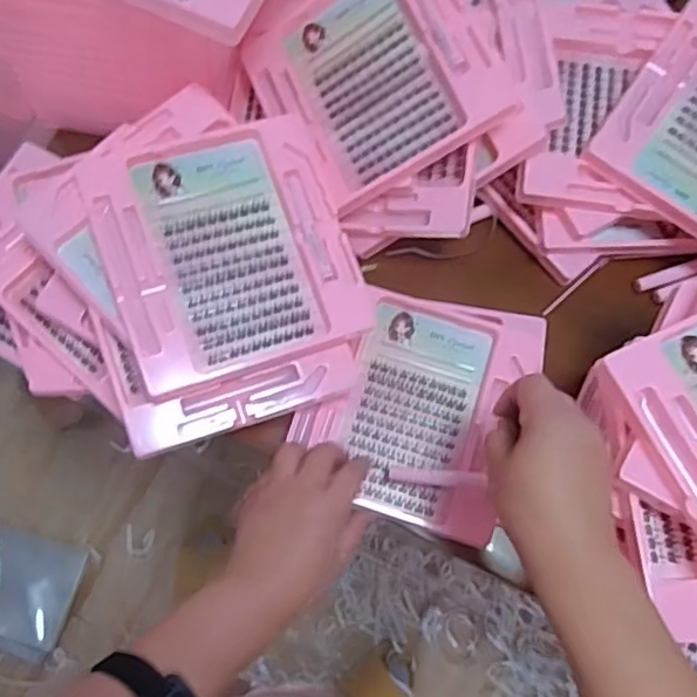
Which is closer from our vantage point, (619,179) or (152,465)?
(619,179)

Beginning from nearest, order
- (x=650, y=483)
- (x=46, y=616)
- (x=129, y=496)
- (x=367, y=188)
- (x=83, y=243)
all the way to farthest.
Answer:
(x=650, y=483) < (x=83, y=243) < (x=367, y=188) < (x=46, y=616) < (x=129, y=496)

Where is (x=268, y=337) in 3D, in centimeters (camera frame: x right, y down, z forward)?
(-6.5, -0.8, 54.5)

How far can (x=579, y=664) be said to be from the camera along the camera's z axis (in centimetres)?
38.4

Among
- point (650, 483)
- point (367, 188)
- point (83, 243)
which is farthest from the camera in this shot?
point (367, 188)

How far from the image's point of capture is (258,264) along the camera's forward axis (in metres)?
0.557

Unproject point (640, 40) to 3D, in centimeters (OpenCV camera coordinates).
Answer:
(26.5, -28.0, 67.2)

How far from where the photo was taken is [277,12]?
0.648 m

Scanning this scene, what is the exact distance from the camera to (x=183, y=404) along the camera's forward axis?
1.757ft

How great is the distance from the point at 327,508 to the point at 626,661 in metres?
0.219

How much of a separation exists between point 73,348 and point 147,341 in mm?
112

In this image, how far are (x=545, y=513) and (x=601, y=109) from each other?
40.8cm

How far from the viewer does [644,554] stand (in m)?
0.473

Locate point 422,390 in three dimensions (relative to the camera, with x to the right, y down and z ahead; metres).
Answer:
(0.065, 0.039, 0.627)

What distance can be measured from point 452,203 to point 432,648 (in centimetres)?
99.7

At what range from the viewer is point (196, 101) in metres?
0.578

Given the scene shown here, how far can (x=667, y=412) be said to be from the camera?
0.470m

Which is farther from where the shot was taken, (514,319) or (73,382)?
(514,319)

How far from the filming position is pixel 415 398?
624mm

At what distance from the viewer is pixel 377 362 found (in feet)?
2.066

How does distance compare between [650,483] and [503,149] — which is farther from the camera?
[503,149]

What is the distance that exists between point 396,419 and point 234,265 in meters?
0.199

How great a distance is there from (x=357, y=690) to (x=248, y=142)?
1.106m
